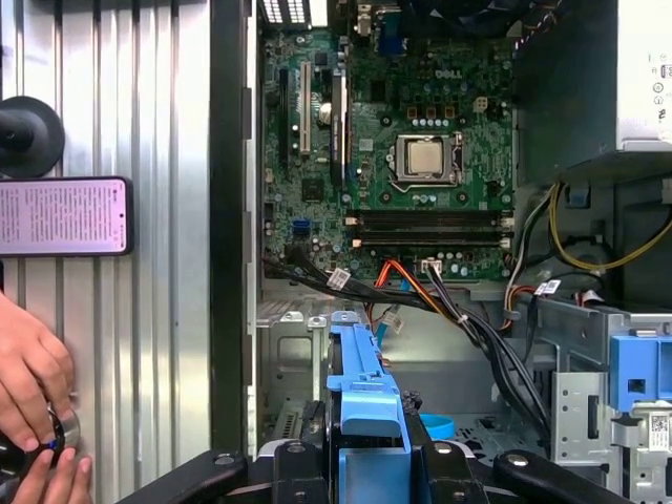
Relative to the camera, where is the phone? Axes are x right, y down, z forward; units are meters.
(-0.284, -0.039, 0.413)
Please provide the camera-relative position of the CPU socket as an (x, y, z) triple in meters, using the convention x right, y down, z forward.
(0.084, -0.096, 0.401)
